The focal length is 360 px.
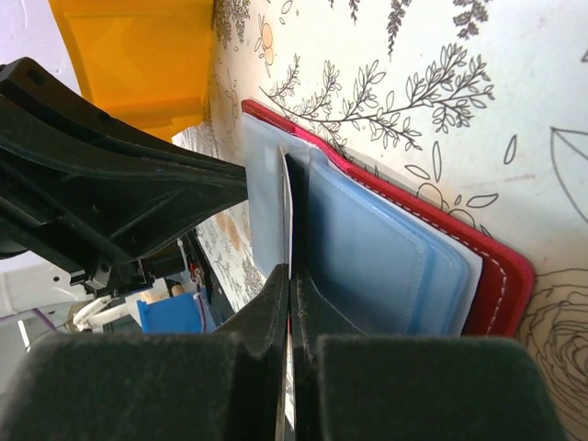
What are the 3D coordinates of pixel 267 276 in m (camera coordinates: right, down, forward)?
(-0.015, 0.030, 0.209)

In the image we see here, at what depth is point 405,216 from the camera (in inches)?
3.92

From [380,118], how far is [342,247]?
49mm

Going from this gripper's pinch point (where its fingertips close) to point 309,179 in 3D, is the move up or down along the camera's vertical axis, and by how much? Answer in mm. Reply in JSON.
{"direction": "up", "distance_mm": 37}

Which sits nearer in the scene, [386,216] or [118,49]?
[386,216]

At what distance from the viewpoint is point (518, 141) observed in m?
0.069

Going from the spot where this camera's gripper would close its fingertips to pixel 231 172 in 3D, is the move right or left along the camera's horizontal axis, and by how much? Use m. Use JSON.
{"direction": "left", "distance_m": 0.033}

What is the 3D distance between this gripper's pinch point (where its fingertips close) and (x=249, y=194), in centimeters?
6.4

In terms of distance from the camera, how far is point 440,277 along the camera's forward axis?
8.9cm

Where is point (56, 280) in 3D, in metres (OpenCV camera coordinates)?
(-0.299, 0.071, 0.447)

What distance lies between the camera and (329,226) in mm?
136

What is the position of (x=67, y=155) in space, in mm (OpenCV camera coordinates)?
(-98, -30, 154)

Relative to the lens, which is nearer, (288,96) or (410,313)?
(410,313)

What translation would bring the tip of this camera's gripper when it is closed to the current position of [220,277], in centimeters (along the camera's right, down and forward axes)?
(-8.0, 3.8, 24.8)

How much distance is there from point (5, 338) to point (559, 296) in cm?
188.9

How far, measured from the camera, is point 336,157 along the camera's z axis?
4.91 inches

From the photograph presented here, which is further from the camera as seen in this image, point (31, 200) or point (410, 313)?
point (31, 200)

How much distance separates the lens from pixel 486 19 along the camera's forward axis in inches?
2.69

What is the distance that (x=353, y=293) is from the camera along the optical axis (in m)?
0.131

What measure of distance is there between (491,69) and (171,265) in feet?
1.738

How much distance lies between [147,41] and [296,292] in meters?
0.171

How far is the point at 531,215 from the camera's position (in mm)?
70

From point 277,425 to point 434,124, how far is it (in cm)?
7.5

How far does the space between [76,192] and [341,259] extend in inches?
5.13

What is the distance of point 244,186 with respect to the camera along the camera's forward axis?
0.198m

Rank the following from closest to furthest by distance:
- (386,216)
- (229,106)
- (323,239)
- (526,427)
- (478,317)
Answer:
(526,427) → (478,317) → (386,216) → (323,239) → (229,106)

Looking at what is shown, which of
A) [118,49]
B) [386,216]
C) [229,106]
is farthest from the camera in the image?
[229,106]
